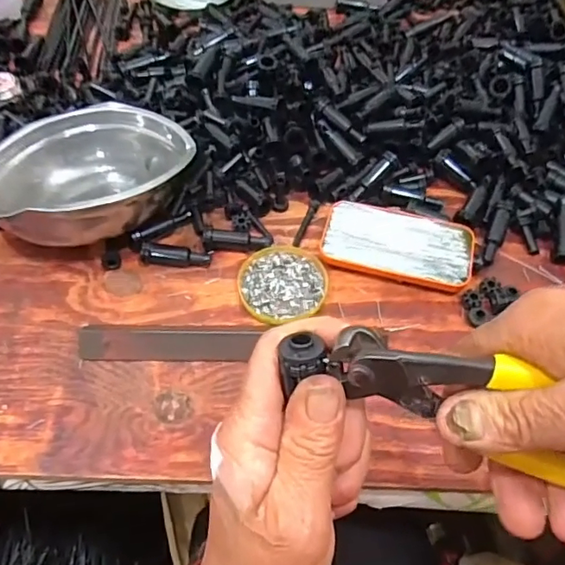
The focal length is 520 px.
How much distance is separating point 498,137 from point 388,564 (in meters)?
0.456

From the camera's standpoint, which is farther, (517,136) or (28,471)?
(517,136)

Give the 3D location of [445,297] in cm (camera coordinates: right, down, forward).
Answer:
(15.5, 1.4, 49.9)

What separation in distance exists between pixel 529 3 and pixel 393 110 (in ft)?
1.174

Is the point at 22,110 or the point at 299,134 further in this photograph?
the point at 22,110

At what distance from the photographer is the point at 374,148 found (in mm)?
604

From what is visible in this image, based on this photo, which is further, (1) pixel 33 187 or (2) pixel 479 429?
(1) pixel 33 187

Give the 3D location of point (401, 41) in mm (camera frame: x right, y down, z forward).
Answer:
(165, -336, 729)

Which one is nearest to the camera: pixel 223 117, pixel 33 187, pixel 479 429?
pixel 479 429

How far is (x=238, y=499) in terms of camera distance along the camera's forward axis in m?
0.205

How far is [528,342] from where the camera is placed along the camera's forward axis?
0.184m

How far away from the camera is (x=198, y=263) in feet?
1.714

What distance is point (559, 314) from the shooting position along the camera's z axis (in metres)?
0.176

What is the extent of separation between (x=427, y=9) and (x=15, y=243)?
26.36 inches

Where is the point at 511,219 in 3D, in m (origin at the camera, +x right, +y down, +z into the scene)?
(0.238, -0.066, 0.544)

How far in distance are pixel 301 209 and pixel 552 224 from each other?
25.9 cm

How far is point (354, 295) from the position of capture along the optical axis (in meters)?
0.502

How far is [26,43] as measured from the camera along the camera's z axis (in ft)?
2.364

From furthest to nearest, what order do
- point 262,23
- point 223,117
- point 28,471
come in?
point 262,23, point 223,117, point 28,471

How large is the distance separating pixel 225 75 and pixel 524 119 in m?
0.354

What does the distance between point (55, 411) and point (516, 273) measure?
0.446 meters

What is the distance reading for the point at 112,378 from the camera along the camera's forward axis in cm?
45.0

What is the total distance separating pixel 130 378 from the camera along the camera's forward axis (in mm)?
450
